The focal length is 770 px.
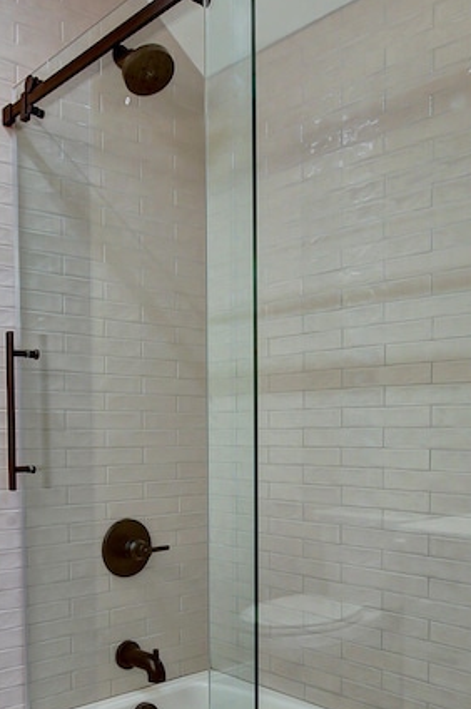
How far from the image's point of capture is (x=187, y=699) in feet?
6.80

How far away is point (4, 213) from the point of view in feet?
7.12

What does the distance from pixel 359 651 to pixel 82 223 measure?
1461mm

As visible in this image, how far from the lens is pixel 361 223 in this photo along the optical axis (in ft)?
7.32

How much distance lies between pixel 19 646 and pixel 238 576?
78 cm

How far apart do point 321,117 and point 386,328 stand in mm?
661

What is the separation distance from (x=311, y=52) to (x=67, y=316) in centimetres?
102

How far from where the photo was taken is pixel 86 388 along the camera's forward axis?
2238 millimetres

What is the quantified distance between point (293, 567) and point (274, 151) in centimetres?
126

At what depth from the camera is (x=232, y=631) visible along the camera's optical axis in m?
1.68

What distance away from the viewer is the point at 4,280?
215 centimetres

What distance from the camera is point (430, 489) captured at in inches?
79.3

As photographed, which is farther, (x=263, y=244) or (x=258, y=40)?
(x=263, y=244)

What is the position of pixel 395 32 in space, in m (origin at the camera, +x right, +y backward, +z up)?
(0.41, -2.19, 0.82)

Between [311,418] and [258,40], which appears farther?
[311,418]

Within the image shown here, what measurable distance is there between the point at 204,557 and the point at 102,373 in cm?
62

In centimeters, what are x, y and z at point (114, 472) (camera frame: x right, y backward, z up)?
(-36, -225, -36)

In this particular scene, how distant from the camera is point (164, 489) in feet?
7.56

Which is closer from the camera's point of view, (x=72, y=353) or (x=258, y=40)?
(x=258, y=40)

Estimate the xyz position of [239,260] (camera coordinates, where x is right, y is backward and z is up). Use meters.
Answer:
(0.01, -1.62, 0.18)

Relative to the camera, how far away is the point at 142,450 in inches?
90.1
